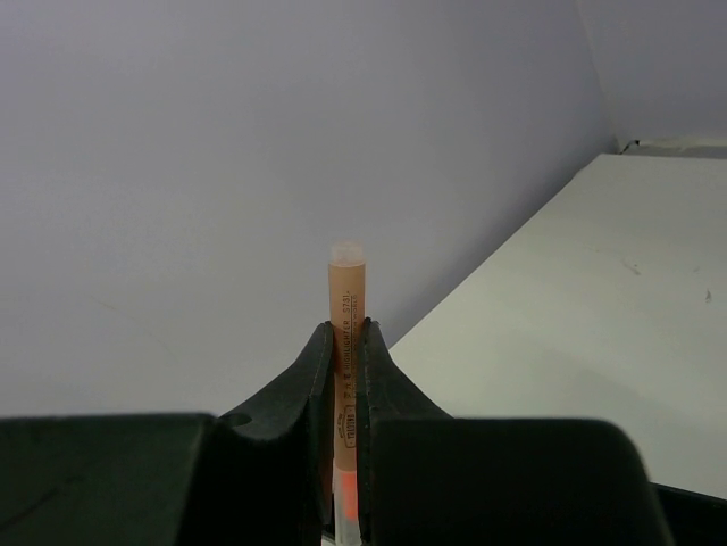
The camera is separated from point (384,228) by 40 cm.
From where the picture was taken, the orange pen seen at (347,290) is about 14 cm away.
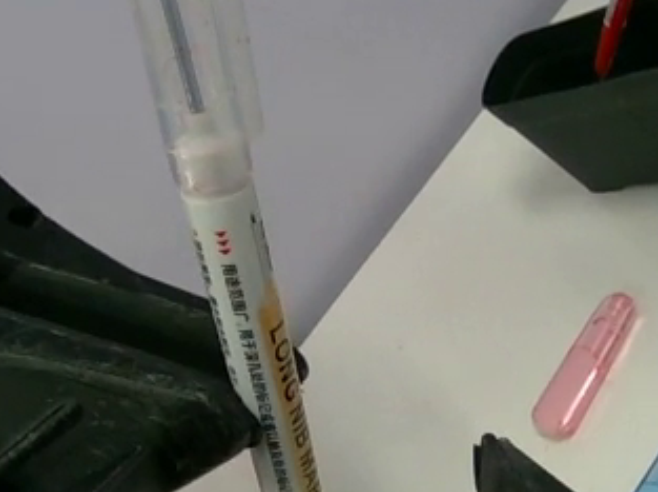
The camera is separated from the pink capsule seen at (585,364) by 44 cm.
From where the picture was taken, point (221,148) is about 12 cm away.
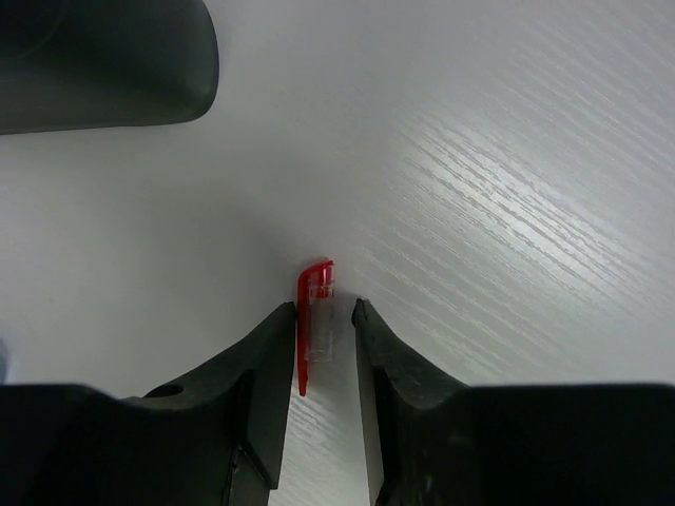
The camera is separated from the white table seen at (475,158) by 15 cm.
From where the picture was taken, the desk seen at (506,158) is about 15 cm away.
